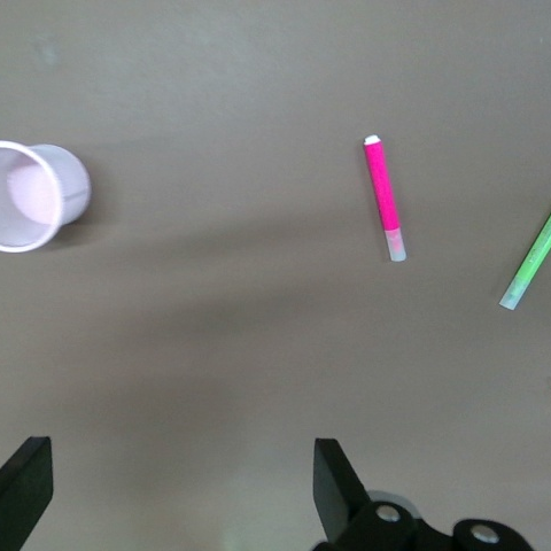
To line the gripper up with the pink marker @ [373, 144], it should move 16.6 centimeters right and 17.1 centimeters up.
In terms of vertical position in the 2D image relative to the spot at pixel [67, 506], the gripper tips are further up.
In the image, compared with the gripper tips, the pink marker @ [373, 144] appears higher.
